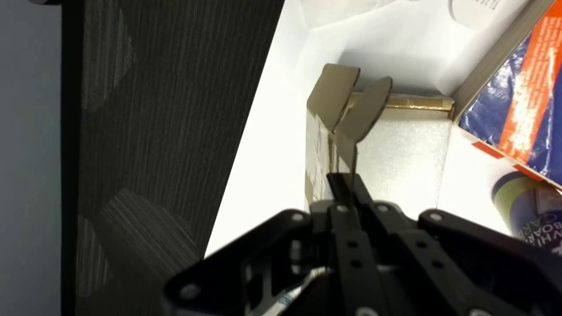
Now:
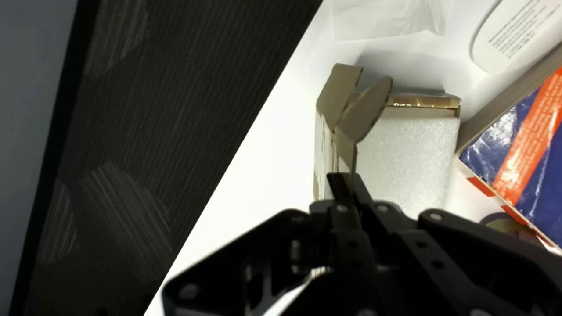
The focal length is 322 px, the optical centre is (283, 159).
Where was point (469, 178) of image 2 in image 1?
[473, 143]
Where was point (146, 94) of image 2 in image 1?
[146, 116]
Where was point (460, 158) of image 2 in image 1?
[459, 125]
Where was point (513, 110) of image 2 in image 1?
[506, 65]
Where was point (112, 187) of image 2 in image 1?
[131, 212]
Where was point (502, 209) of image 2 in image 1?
[515, 168]
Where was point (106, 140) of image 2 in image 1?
[117, 168]
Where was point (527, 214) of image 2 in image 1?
[541, 170]
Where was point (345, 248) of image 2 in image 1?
on the gripper
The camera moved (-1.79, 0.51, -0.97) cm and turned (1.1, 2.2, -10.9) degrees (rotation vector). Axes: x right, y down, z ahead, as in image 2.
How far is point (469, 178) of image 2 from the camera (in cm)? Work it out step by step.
Match in image 1: (473, 143)
Lens distortion: small
Without the rotation = (473, 143) rotated by (-1.1, -2.2, 10.9) degrees = (456, 184)
Parallax in x = 456 - 469 = -13 px
Pixels from centre = 456 - 283 = 173 px
Depth = (focal length * move right - pixels from centre * move ahead) / parallax = (322 * (-1.79) - 173 * (-0.97)) / (-13) = (-576.38 - (-167.81)) / (-13) = -408.57 / (-13) = 31.4 cm
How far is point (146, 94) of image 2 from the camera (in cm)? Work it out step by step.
Match in image 1: (146, 116)
Lens distortion: small
Without the rotation = (146, 116) rotated by (-1.1, -2.2, 10.9) degrees = (142, 95)
Parallax in x = 142 - 146 = -4 px, too small to triangulate
Estimated depth ~ 137.7 cm
